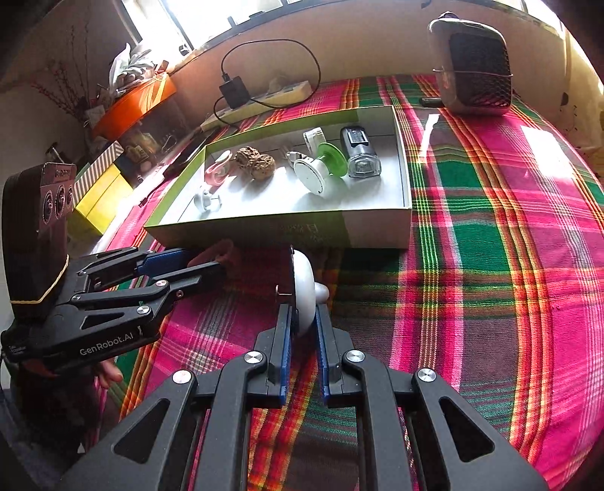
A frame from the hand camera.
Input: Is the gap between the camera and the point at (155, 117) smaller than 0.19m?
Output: no
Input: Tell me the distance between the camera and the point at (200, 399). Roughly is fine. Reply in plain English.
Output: 0.06m, roughly.
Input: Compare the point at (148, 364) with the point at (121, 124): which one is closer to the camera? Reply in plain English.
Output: The closer one is the point at (148, 364).
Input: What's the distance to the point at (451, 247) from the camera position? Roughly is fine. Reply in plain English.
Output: Roughly 0.12m.
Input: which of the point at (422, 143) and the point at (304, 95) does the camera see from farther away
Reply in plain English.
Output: the point at (304, 95)
